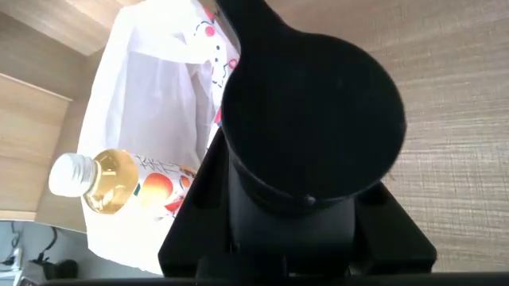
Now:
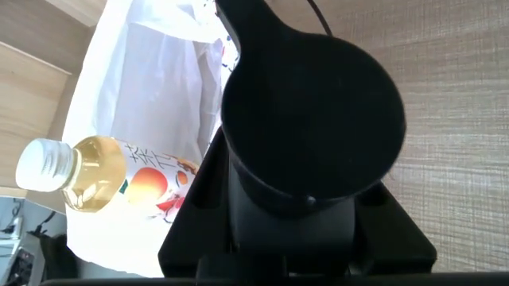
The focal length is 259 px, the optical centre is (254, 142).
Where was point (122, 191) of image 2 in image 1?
[135, 194]
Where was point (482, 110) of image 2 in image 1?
[424, 102]
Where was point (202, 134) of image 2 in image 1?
[199, 144]
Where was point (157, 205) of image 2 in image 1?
[165, 206]
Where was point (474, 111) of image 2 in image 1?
[418, 104]
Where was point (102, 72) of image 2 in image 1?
[108, 96]
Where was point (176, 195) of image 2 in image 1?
[181, 197]
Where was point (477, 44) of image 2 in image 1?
[417, 51]
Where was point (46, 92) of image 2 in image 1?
[48, 119]
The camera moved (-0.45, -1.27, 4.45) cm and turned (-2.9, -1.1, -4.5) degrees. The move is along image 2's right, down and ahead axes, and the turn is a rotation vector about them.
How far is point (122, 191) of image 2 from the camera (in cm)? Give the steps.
Same point in image 1: (135, 194)
Lens distortion: small
Corrected for the turn = (135, 194) rotated by (2.9, 1.1, 4.5) degrees = (139, 171)
Shift in y = 171 - 191 = -20 px
Pixels from centre = 171 - 142 = 29 px
Depth = (focal length · move down - pixels from centre · move ahead) / shift = (259 · (-1.27) - 29 · 4.45) / (-20) = (-328.93 - 129.05) / (-20) = -457.98 / (-20) = 22.9 cm
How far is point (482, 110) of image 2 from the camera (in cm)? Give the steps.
Same point in image 1: (424, 102)
Lens distortion: small
Corrected for the turn = (424, 102) rotated by (2.9, 1.1, 4.5) degrees = (436, 102)
Shift in x = 436 - 482 = -46 px
Pixels from centre = 436 - 254 = 182 px
Depth = (focal length · move right - pixels from centre · move ahead) / shift = (259 · (-0.45) - 182 · 4.45) / (-46) = (-116.55 - 809.9) / (-46) = -926.45 / (-46) = 20.1 cm
